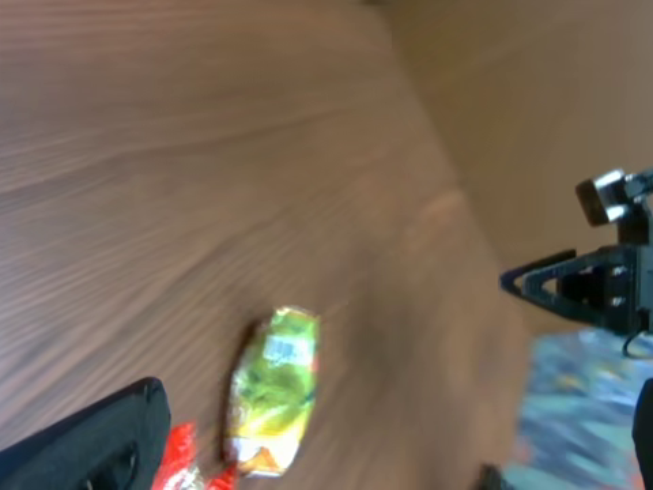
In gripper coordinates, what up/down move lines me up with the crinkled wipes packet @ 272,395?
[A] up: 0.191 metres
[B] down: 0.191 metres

B

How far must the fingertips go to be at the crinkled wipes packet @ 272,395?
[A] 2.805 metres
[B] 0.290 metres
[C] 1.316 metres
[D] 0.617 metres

B

